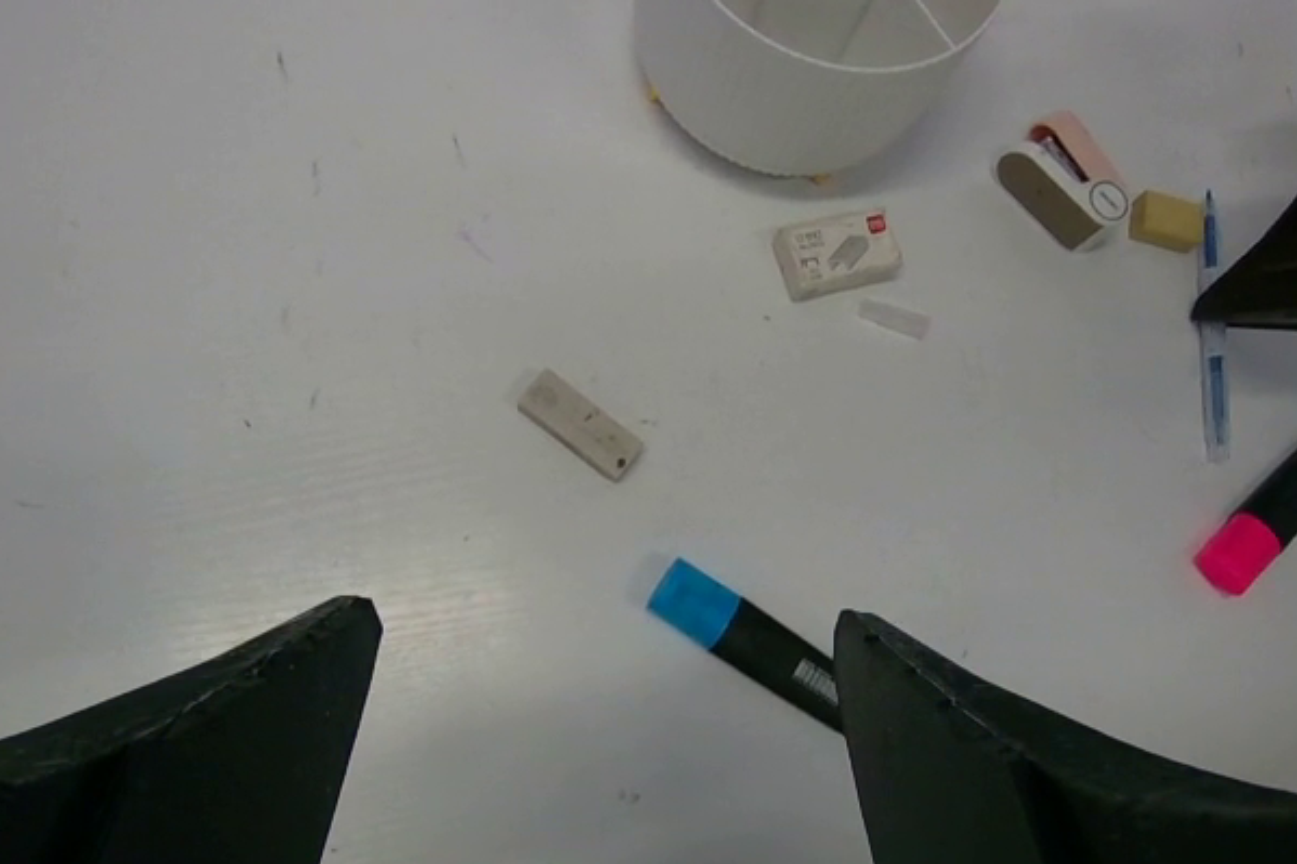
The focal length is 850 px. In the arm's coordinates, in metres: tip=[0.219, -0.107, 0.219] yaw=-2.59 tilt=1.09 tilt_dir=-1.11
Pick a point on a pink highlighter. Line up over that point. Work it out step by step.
Pink highlighter: at (1280, 507)
Going straight down, the gripper lands at: (534, 667)
Offset right in the picture ≈ 0.355 m
Offset up in the picture ≈ 0.080 m
Picture right, in the arm's axes = (cos(yaw), sin(yaw)) = (cos(-2.59), sin(-2.59)) = (-0.852, -0.524)
Picture up, in the arm's axes = (-sin(yaw), cos(yaw)) = (0.524, -0.852)
Move = offset right × picture right + offset up × picture up = 0.355 × (-0.852, -0.524) + 0.080 × (0.524, -0.852) = (-0.261, -0.254) m
Target = tip + move = (0.219, -0.107) + (-0.261, -0.254) = (-0.042, -0.361) m
Length of the move = √((-0.261)² + (-0.254)²) = 0.364 m
Lined up before moving (within 0.02 m)? 0.364 ≥ 0.02, so no
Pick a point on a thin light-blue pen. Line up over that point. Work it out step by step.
Thin light-blue pen: at (1209, 265)
Going straight down, the gripper lands at: (534, 667)
Offset right in the picture ≈ 0.341 m
Offset up in the picture ≈ 0.211 m
Picture right, in the arm's axes = (cos(yaw), sin(yaw)) = (cos(-2.59), sin(-2.59)) = (-0.852, -0.524)
Picture up, in the arm's axes = (-sin(yaw), cos(yaw)) = (0.524, -0.852)
Move = offset right × picture right + offset up × picture up = 0.341 × (-0.852, -0.524) + 0.211 × (0.524, -0.852) = (-0.180, -0.358) m
Target = tip + move = (0.219, -0.107) + (-0.180, -0.358) = (0.039, -0.465) m
Length of the move = √((-0.180)² + (-0.358)²) = 0.401 m
Lined up before moving (within 0.02 m)? 0.401 ≥ 0.02, so no
